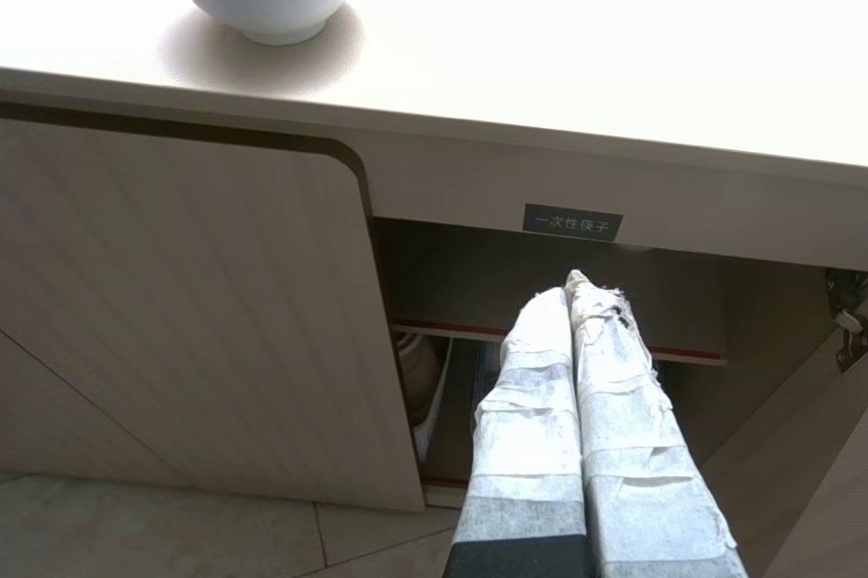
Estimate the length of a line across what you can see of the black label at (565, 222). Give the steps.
Actual span: about 6.9 cm
Edges: (523, 217), (619, 229)
Span in the image = sqrt((619 - 523)^2 + (229 - 217)^2) = 97 px
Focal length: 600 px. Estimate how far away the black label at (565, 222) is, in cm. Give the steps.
Depth = focal length * actual span / span in the image = 600 * 6.9 / 97 = 42.7 cm
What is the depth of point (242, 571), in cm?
104.2
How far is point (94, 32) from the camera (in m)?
0.35
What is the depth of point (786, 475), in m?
0.60
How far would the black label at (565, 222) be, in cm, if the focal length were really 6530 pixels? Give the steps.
Depth = focal length * actual span / span in the image = 6530 * 6.9 / 97 = 464.5 cm
